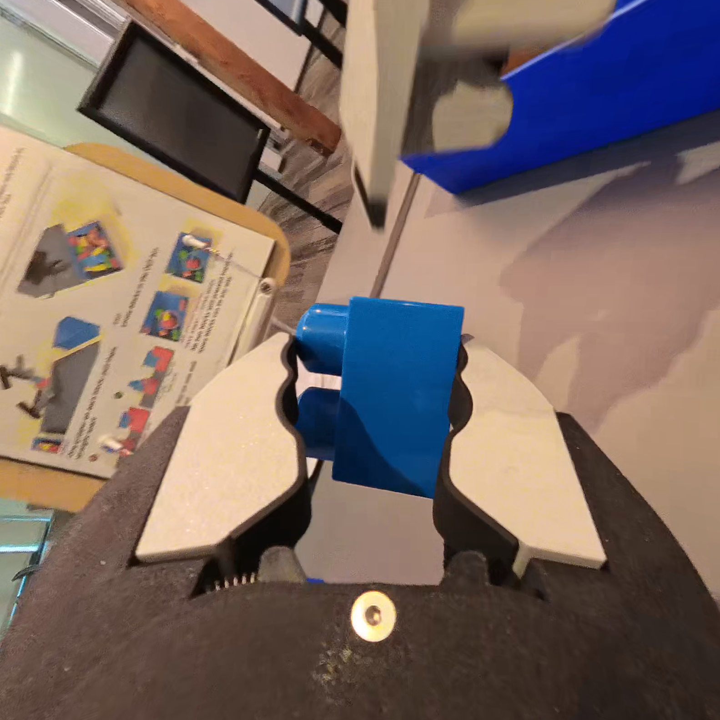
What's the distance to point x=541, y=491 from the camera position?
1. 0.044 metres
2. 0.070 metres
2
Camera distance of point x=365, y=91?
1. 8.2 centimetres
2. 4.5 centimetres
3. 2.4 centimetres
1
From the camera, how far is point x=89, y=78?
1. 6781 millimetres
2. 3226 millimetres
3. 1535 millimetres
2
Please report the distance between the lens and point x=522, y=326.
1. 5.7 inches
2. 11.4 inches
2
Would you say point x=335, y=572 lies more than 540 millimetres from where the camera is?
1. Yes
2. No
2
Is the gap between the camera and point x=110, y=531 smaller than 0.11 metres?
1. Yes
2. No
1
